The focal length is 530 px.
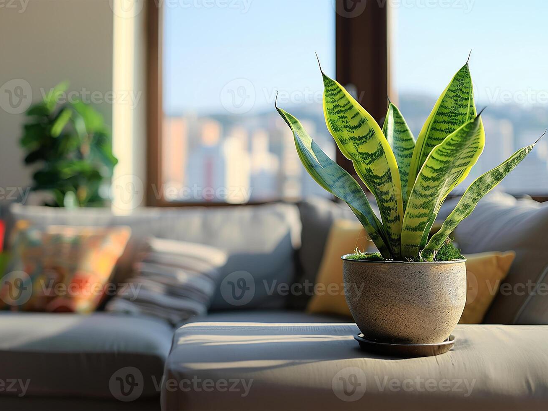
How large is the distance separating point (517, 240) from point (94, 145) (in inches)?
94.9

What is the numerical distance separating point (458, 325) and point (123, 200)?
9.05 feet

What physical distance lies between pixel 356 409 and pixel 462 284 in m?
0.27

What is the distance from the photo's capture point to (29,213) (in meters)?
2.48

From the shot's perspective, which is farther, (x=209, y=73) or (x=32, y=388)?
(x=209, y=73)

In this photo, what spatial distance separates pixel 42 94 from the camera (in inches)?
135

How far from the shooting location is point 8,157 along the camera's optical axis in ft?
11.5

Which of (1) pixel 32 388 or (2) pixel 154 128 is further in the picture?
(2) pixel 154 128

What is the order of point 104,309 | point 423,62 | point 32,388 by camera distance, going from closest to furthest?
1. point 32,388
2. point 104,309
3. point 423,62

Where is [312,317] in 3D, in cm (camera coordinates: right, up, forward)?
(14, -42, 199)

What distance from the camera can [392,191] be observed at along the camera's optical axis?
2.68ft

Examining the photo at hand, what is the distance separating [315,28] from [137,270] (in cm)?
191

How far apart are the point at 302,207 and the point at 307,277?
32 centimetres

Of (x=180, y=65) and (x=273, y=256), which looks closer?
(x=273, y=256)

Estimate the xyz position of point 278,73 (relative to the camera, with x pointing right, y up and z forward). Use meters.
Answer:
(0.03, 0.81, 3.28)

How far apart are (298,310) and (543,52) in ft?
6.17

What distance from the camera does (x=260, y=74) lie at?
3300 mm

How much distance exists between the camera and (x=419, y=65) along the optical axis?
305cm

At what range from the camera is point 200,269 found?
216 centimetres

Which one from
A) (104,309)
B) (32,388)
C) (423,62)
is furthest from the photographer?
(423,62)

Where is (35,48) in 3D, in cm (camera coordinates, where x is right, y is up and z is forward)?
(-156, 102, 345)

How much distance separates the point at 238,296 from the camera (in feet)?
7.32

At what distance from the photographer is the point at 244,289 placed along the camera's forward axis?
2.24 m
